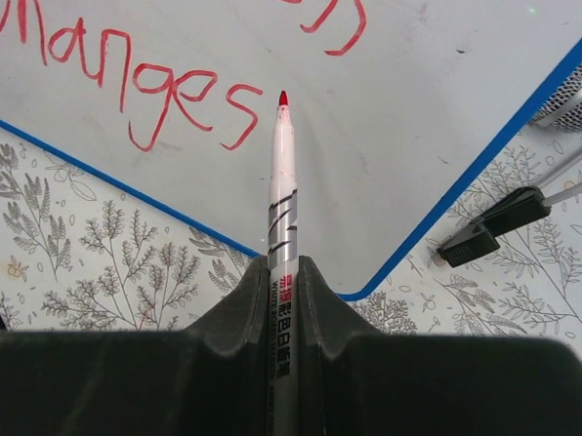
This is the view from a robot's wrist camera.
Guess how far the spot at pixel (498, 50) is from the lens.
138 mm.
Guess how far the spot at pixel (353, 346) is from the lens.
32 mm.
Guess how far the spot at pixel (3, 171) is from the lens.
255 mm.
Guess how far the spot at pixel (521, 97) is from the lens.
144 mm.
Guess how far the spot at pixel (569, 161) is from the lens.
260 mm.
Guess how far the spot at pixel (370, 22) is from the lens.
146 mm.
